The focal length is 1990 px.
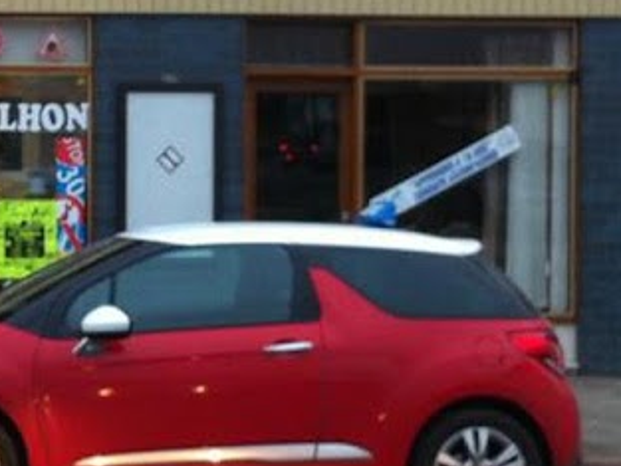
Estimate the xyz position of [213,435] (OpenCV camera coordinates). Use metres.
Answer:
(-0.47, 0.98, 9.68)

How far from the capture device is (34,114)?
14.6 metres

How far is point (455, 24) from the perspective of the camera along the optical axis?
1521cm

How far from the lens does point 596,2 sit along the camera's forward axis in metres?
15.3

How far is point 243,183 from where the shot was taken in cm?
1481

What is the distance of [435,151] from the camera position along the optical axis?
15.4 meters

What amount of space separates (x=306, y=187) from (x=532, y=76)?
1934 millimetres

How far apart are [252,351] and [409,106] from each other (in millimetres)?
5766

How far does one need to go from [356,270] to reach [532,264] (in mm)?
5698

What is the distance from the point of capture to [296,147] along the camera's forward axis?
15.1 meters

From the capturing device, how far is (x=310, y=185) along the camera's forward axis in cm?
1516

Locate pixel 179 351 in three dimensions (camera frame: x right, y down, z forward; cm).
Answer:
(-64, 58, 966)

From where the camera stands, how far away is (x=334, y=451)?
9.82 meters

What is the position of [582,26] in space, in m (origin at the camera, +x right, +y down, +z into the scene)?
(2.06, -1.58, 15.32)

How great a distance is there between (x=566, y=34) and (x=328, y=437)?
644 cm

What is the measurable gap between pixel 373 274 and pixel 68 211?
16.4 feet

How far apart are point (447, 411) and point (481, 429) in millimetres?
193

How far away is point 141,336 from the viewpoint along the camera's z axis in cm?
964
